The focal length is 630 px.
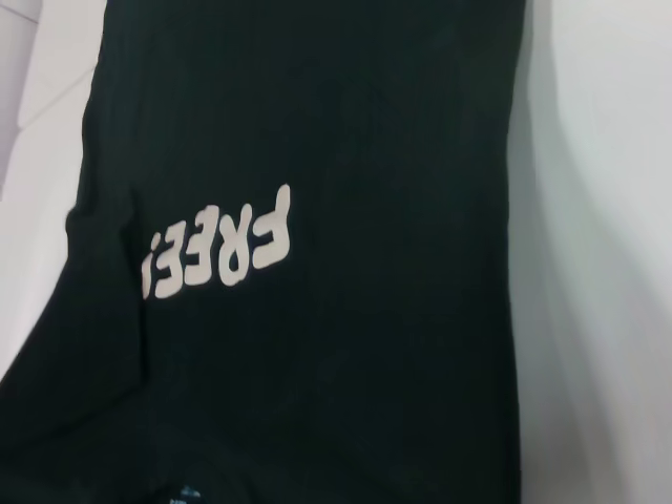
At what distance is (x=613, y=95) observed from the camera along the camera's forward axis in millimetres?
251

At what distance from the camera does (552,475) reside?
0.235 metres

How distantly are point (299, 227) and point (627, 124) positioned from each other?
172 mm

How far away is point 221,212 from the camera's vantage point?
41.3cm

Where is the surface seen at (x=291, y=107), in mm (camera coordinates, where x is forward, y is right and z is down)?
(389, -31, -90)

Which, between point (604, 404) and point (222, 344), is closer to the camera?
point (604, 404)

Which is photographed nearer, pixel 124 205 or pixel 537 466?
pixel 537 466

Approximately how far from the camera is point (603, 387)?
0.230 m

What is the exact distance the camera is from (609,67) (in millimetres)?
255

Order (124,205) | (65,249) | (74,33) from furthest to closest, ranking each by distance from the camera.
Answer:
(74,33) > (65,249) > (124,205)

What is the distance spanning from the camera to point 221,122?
44.3cm

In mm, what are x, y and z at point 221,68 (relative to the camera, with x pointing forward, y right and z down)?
(464, -88, -135)

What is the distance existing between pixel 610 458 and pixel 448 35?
20.2cm

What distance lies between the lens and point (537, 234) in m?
0.264

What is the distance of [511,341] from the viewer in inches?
10.14

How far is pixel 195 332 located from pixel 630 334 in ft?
0.821

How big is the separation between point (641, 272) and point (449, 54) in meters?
0.141

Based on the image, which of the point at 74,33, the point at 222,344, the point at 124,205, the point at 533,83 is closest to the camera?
the point at 533,83

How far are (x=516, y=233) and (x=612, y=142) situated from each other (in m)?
0.052

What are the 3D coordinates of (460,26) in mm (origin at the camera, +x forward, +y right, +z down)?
(307, 57, -109)

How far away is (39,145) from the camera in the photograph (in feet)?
2.575

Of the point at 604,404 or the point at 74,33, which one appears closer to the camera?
the point at 604,404

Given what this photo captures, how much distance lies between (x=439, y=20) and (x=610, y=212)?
0.444 ft
